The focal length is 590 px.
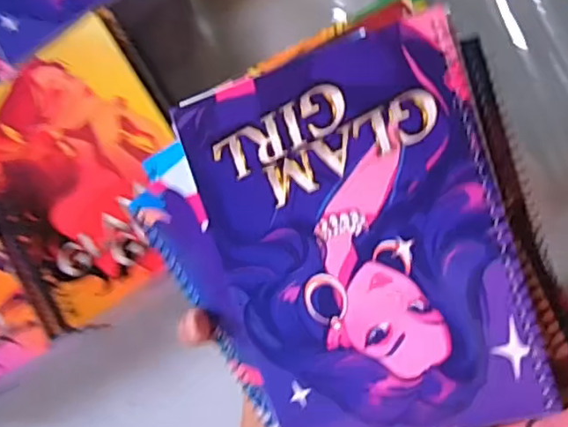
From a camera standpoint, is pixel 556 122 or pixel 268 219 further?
pixel 556 122

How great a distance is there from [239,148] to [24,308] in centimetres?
26.8

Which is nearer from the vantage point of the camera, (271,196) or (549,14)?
(271,196)

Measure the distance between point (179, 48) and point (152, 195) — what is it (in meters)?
0.221

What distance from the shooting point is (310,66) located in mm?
294

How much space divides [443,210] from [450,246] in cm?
1.8

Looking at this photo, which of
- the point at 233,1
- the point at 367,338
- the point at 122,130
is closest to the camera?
the point at 367,338

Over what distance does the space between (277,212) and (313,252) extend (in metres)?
0.028

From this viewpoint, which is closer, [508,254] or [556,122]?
[508,254]

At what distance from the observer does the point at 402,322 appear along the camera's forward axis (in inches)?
11.60

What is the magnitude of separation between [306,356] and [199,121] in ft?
0.452

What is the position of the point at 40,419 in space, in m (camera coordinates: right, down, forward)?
(-0.239, 0.202, 0.579)

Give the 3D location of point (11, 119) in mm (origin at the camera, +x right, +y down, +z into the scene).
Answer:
(-218, -75, 482)

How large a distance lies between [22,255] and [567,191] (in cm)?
43.7

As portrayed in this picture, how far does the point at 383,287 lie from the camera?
295 mm

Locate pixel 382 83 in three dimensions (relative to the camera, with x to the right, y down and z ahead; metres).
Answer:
(0.047, -0.062, 0.283)

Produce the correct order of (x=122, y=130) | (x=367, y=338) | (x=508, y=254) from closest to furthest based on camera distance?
(x=508, y=254)
(x=367, y=338)
(x=122, y=130)

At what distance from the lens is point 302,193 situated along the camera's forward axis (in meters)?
0.302

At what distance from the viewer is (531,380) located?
10.89 inches

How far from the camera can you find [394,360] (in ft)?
0.980

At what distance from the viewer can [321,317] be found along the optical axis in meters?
0.309

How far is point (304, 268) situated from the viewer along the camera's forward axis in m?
0.309

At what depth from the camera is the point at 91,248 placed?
1.514ft
